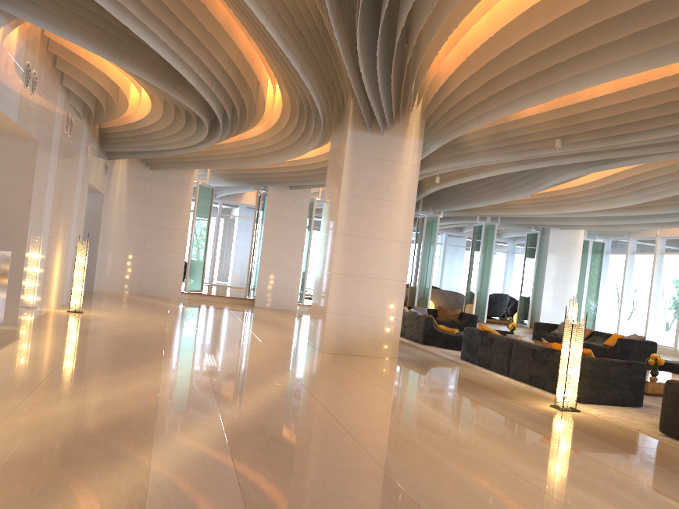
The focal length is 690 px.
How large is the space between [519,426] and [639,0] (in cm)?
392

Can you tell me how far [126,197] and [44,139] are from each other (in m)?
9.44

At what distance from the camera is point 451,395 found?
7.99 m

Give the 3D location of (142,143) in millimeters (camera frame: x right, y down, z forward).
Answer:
(-4416, -2494, 15833)

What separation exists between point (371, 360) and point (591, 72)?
208 inches

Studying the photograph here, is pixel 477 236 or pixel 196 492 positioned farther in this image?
pixel 477 236

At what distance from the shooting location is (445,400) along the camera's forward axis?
7.57 m

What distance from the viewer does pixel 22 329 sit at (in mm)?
9520

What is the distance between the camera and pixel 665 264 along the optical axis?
812 inches

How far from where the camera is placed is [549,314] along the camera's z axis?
73.2 ft

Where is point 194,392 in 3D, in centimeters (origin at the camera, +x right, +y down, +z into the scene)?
(-135, 129, 651)

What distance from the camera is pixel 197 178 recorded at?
2188 cm

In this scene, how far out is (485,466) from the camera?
494 cm

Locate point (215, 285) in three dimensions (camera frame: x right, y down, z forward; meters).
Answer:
(-4.87, 1.22, 27.37)

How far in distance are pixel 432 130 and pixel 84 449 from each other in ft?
27.1

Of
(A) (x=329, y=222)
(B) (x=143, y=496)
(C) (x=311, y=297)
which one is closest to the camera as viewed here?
(B) (x=143, y=496)

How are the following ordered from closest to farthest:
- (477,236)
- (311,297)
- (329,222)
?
(329,222) < (477,236) < (311,297)

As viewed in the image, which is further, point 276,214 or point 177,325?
point 276,214

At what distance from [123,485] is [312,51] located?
581 cm

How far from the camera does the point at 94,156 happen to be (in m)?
16.0

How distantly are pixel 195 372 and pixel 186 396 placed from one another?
133cm

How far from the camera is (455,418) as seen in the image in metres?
6.61

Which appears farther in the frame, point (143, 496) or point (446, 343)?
point (446, 343)
